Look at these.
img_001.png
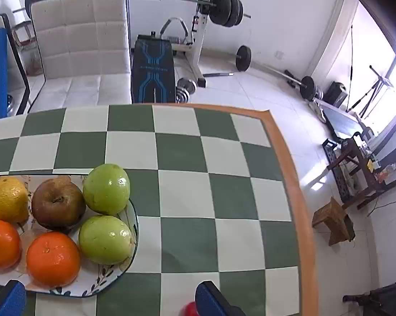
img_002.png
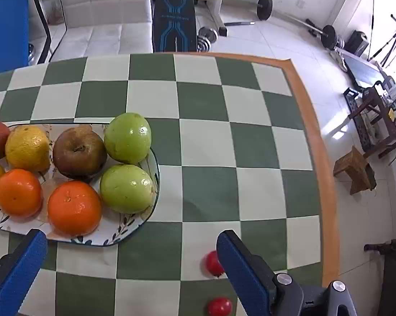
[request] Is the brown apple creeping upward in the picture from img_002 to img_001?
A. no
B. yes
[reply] A.
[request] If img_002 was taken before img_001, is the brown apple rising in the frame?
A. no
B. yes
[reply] A.
